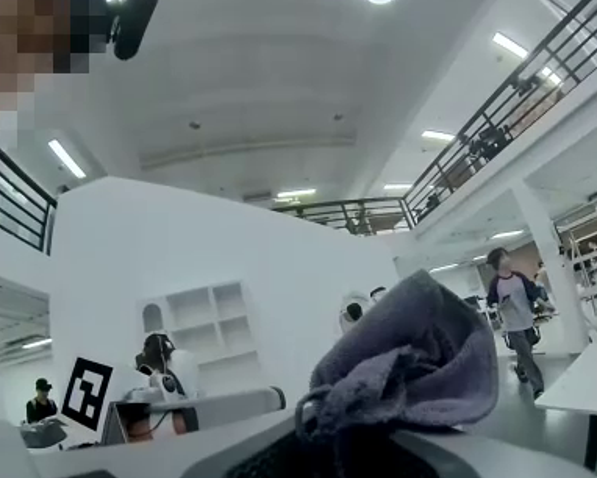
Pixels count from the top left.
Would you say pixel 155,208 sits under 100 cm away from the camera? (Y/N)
N
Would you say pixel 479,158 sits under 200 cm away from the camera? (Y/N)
N
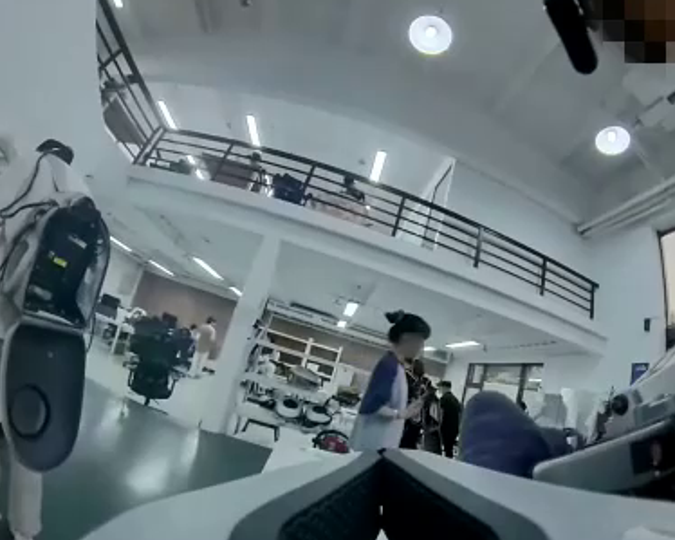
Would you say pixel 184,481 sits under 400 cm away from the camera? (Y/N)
Y
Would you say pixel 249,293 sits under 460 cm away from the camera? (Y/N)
Y
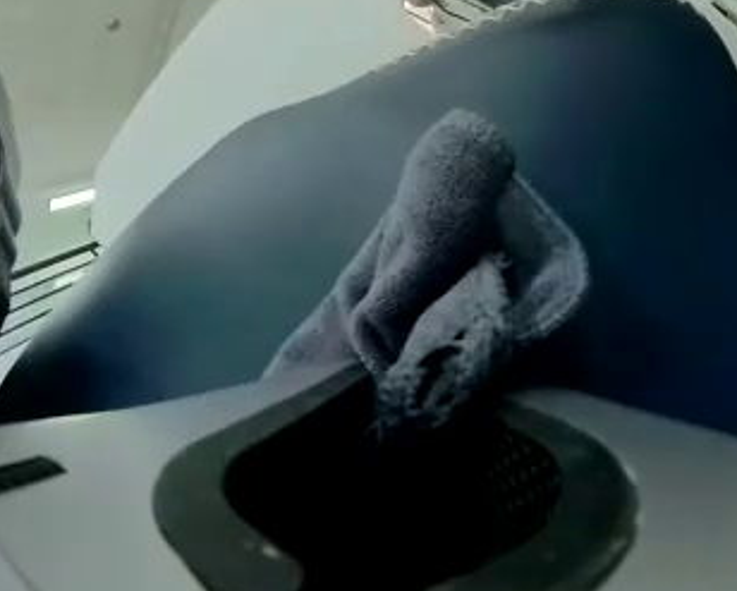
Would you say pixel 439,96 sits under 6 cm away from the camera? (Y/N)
N
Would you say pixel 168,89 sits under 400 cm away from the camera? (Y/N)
Y
